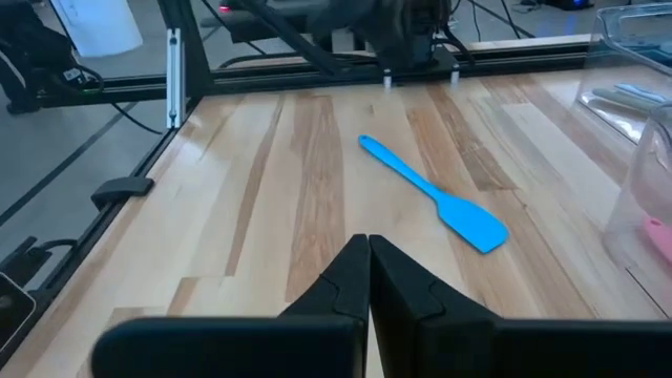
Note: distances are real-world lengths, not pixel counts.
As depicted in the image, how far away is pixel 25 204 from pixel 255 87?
179.9 centimetres

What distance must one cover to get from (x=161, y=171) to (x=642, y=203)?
46.7 centimetres

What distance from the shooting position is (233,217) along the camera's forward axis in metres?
0.333

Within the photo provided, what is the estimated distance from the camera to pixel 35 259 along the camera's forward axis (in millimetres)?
267

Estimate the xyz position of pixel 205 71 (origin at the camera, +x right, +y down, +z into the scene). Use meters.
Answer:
(-0.220, -0.198, 0.563)

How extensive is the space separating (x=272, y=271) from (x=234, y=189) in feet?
0.416

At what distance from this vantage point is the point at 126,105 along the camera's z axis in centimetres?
59.6

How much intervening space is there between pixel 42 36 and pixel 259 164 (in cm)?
42.9

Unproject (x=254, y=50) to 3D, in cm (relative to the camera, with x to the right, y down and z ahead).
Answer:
(-17.8, -30.0, 72.7)

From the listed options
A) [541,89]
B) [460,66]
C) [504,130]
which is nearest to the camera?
[504,130]

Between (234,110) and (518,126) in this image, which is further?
(234,110)

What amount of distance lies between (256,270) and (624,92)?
47.2 cm

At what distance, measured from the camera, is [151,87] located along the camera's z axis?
0.584 m

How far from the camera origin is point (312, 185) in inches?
14.29

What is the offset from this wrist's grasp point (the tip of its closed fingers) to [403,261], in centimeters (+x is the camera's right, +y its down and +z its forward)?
(0.5, -0.2, -2.9)

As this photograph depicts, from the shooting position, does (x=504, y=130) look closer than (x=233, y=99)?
Yes

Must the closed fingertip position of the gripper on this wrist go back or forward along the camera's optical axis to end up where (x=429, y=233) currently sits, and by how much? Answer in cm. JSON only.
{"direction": "forward", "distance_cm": 18.8}

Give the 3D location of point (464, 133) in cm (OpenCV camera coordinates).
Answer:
(15.7, -7.1, 42.2)

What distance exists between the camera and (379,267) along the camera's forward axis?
0.080 metres

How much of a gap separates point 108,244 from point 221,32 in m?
0.447

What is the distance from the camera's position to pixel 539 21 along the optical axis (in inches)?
138.13

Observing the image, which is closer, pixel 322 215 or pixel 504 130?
pixel 322 215

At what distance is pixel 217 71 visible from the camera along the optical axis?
0.603 m

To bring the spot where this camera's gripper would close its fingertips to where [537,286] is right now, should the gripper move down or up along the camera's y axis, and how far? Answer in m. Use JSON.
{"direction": "down", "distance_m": 0.051}

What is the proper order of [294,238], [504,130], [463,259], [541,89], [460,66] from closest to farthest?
[463,259], [294,238], [504,130], [541,89], [460,66]

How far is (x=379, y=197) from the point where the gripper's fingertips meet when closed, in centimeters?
23.2

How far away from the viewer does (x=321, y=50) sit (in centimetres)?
54.7
